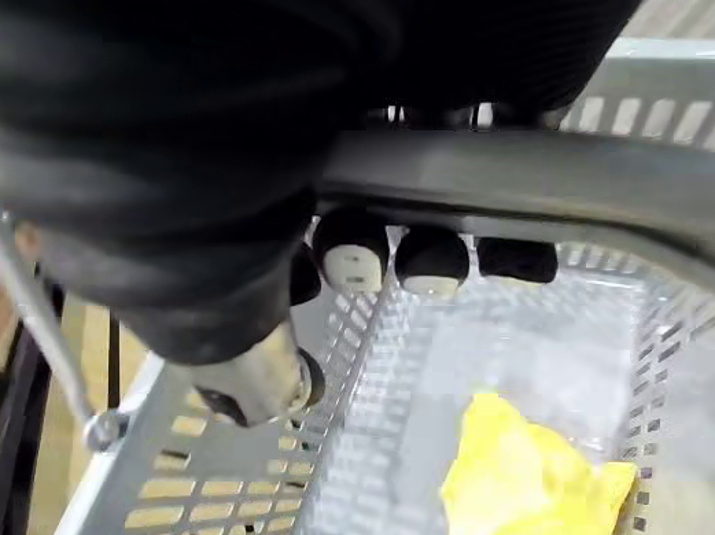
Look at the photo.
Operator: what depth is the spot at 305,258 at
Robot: 10.9 centimetres
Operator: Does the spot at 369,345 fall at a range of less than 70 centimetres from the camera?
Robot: yes
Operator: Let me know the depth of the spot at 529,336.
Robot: 30.6 centimetres
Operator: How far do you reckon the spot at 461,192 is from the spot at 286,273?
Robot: 3.5 centimetres
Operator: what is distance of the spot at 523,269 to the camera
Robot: 9.7 centimetres
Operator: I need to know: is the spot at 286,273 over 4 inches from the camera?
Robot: no
